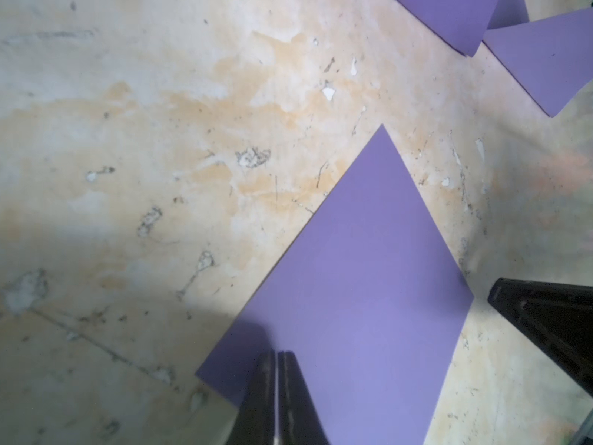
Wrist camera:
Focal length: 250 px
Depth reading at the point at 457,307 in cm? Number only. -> 18.2
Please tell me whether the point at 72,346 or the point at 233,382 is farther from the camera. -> point at 233,382
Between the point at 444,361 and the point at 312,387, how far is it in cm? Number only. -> 10.9
